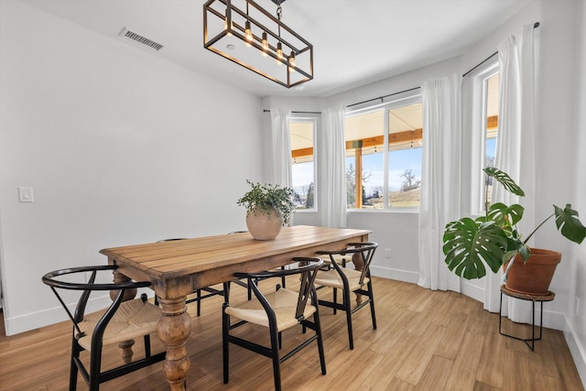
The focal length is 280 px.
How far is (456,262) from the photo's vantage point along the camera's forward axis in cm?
200

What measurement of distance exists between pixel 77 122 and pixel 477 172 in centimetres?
424

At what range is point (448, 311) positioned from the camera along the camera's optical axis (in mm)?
2689

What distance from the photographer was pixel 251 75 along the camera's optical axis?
3785 mm

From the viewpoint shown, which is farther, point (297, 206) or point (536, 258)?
point (297, 206)

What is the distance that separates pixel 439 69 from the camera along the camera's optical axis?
343 centimetres

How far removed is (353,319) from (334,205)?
1940 mm

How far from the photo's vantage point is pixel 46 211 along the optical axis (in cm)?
249

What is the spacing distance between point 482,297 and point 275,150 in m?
3.26

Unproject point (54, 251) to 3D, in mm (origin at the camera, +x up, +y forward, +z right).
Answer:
(-514, 2533, -2197)

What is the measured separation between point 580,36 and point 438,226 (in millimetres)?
2043

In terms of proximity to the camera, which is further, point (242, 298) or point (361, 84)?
point (361, 84)

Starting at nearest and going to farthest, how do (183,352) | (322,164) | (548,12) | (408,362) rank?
(183,352)
(408,362)
(548,12)
(322,164)

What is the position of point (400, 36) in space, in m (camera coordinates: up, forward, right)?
(1.67, 2.89, 1.13)

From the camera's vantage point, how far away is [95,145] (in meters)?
2.79

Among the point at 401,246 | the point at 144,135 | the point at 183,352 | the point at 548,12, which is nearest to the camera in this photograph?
the point at 183,352

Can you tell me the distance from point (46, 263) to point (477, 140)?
454 centimetres

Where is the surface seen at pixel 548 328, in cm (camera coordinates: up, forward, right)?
(-112, 231, 215)

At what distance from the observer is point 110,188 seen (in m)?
2.88

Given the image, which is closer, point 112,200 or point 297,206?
point 112,200

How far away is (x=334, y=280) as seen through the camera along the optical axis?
2.18m

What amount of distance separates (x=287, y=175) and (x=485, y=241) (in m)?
2.90

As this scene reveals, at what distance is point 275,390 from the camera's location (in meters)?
1.58
